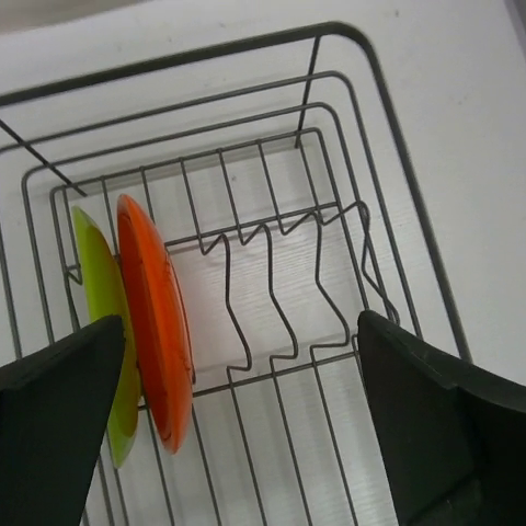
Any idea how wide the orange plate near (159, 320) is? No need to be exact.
26 mm

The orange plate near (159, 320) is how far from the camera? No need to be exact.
188 mm

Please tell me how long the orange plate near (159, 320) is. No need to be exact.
126 mm

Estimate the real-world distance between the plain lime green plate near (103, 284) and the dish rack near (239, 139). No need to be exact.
196 mm

